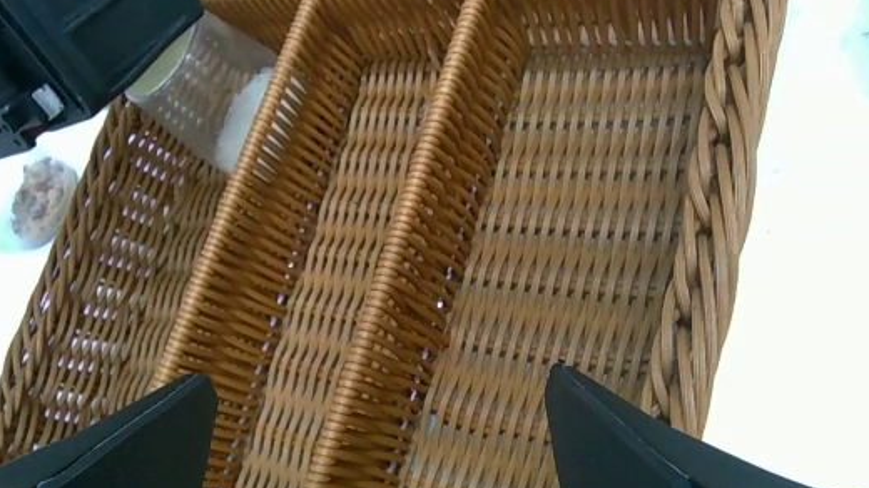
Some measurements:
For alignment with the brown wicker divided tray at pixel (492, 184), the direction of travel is right.
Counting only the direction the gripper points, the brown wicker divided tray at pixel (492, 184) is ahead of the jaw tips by 13.1 cm.
